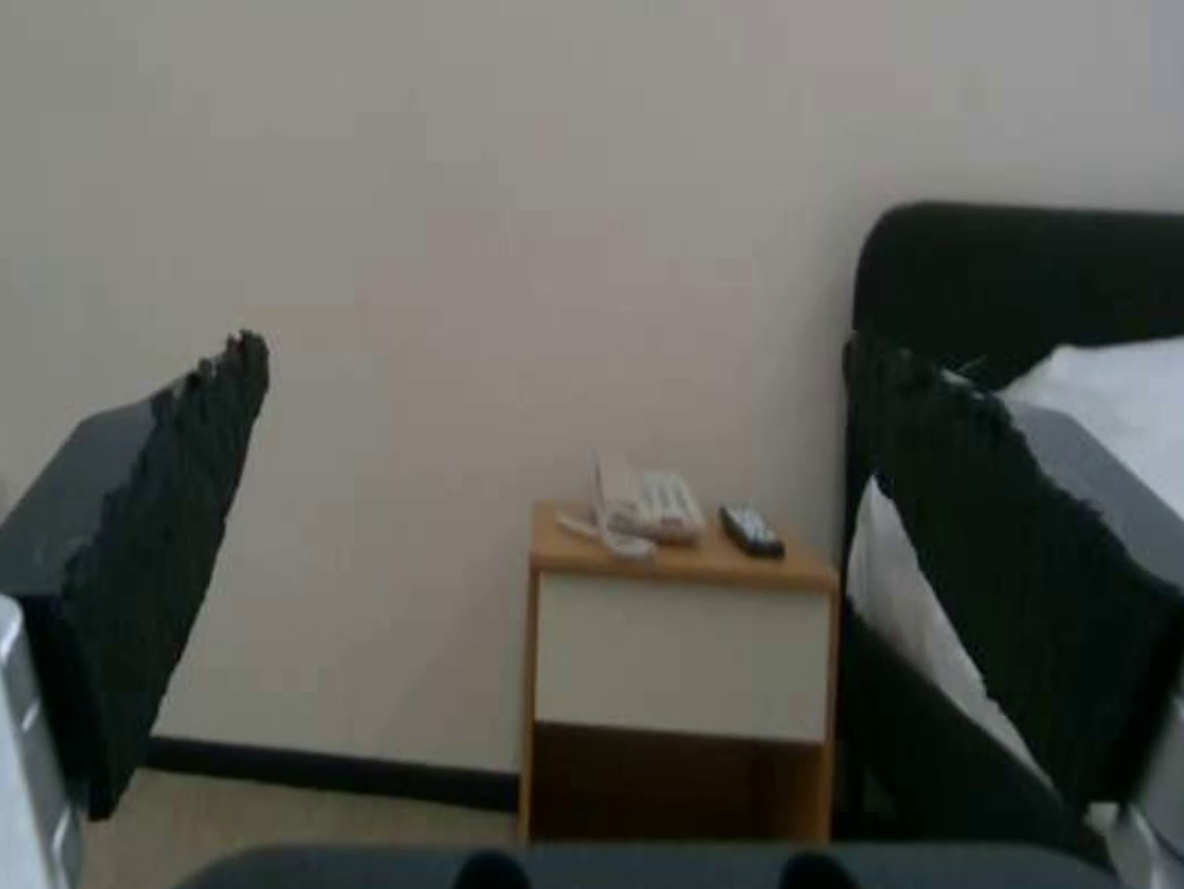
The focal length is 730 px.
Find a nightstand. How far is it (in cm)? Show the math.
Location: (677, 669)
Opposite edges: (526, 669), (833, 680)
Size in the image = sqrt((833 - 526)^2 + (680 - 669)^2) = 307 px
Physical size ≈ 38.2 cm
Depth = focal length * physical size / size in the image = 730 * 38.2 / 307 = 90.8 cm
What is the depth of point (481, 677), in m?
1.294
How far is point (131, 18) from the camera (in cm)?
129.7
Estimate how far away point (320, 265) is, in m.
1.288
